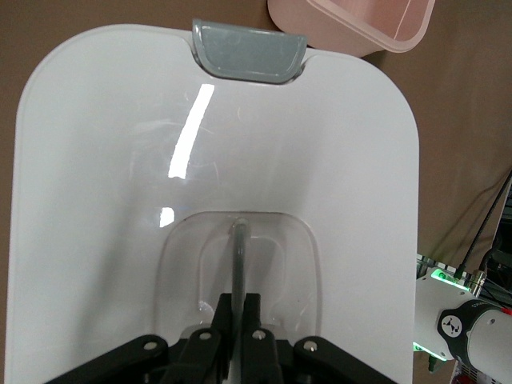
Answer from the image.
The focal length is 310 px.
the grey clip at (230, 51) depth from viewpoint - 0.16m
